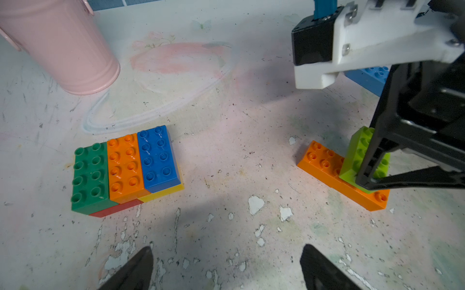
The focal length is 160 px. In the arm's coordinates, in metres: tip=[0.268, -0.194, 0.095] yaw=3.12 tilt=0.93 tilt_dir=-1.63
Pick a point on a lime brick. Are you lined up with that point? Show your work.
Lime brick: at (360, 139)
Where the gripper would land if lowered straight down: (222, 244)
Offset right in the image ≈ 0.140 m
Offset up in the image ≈ 0.091 m
Image right, in the arm's axes = (cos(yaw), sin(yaw)) = (cos(3.12), sin(3.12)) = (-1.000, 0.022)
Image up, in the arm's axes = (-sin(yaw), cos(yaw)) = (-0.022, -1.000)
Move = offset right × image right + offset up × image up = 0.140 × (-1.000, 0.022) + 0.091 × (-0.022, -1.000) = (-0.142, -0.088) m
New position = tip + move = (0.268, -0.194) + (-0.142, -0.088) = (0.126, -0.282) m
Distance to move = √((-0.142)² + (-0.088)²) = 0.167 m
Lined up (within 0.02 m)? 0.167 ≥ 0.02, so no
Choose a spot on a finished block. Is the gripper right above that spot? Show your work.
Finished block: at (162, 177)
Where the gripper would land if lowered straight down: (222, 244)
Offset right in the image ≈ -0.061 m
Offset up in the image ≈ 0.057 m
Image right, in the arm's axes = (cos(yaw), sin(yaw)) = (cos(3.12), sin(3.12)) = (-1.000, 0.022)
Image up, in the arm's axes = (-sin(yaw), cos(yaw)) = (-0.022, -1.000)
Move = offset right × image right + offset up × image up = -0.061 × (-1.000, 0.022) + 0.057 × (-0.022, -1.000) = (0.060, -0.058) m
New position = tip + move = (0.268, -0.194) + (0.060, -0.058) = (0.328, -0.252) m
Distance to move = √(0.060² + (-0.058)²) = 0.083 m
Lined up (within 0.02 m)? 0.083 ≥ 0.02, so no
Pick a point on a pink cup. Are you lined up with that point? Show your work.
Pink cup: at (52, 27)
Where the gripper would land if lowered straight down: (222, 244)
Offset right in the image ≈ -0.195 m
Offset up in the image ≈ 0.205 m
Image right, in the arm's axes = (cos(yaw), sin(yaw)) = (cos(3.12), sin(3.12)) = (-1.000, 0.022)
Image up, in the arm's axes = (-sin(yaw), cos(yaw)) = (-0.022, -1.000)
Move = offset right × image right + offset up × image up = -0.195 × (-1.000, 0.022) + 0.205 × (-0.022, -1.000) = (0.190, -0.209) m
New position = tip + move = (0.268, -0.194) + (0.190, -0.209) = (0.458, -0.403) m
Distance to move = √(0.190² + (-0.209)²) = 0.282 m
Lined up (within 0.02 m)? 0.282 ≥ 0.02, so no
